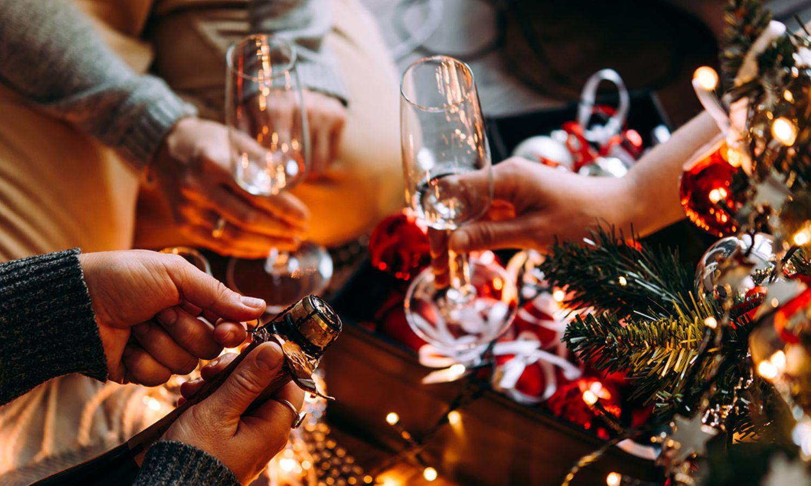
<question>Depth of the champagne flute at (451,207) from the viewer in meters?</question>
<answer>0.709 m</answer>
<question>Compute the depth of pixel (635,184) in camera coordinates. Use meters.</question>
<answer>0.733 m</answer>
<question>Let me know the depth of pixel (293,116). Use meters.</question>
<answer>0.808 m</answer>
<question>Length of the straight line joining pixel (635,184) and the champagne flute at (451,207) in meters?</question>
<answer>0.139 m</answer>
